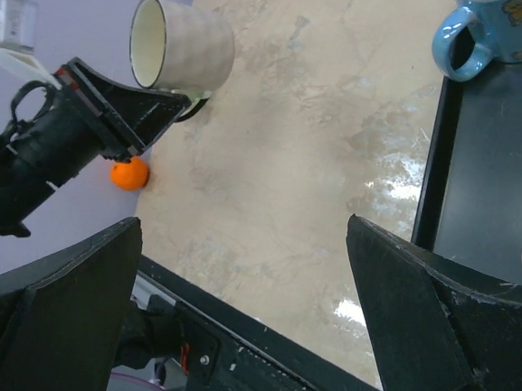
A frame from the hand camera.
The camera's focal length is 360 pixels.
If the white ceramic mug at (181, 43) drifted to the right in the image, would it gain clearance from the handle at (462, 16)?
No.

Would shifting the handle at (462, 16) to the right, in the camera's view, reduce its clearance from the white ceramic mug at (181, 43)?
No.

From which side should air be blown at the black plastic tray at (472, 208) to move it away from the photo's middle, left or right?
Left.

